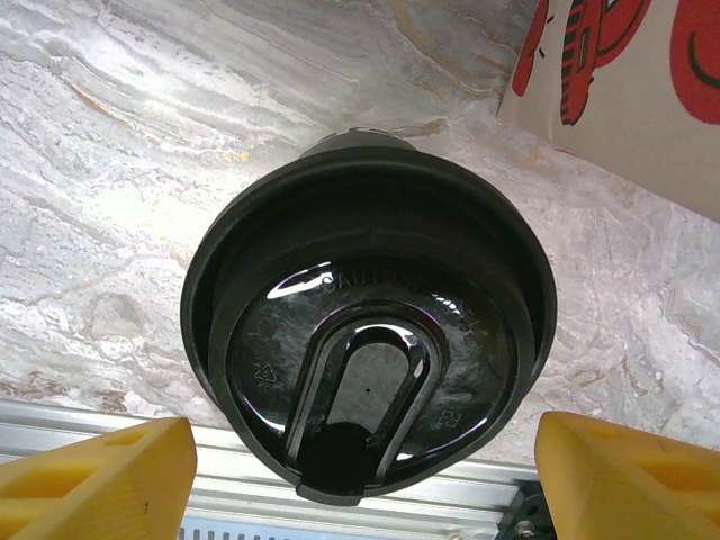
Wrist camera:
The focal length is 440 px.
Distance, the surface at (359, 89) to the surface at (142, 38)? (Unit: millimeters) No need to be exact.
Approximately 87 mm
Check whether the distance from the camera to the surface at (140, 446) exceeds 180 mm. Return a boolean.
False
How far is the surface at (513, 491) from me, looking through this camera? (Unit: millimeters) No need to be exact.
Approximately 306 mm
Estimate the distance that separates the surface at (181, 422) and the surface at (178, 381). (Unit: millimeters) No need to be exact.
Approximately 180 mm
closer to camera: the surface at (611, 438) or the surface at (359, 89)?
The surface at (611, 438)
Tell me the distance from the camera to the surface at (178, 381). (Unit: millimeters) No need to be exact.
Approximately 252 mm
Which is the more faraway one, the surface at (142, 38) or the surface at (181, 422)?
The surface at (142, 38)
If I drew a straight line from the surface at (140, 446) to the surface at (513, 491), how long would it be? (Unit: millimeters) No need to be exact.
Approximately 299 mm
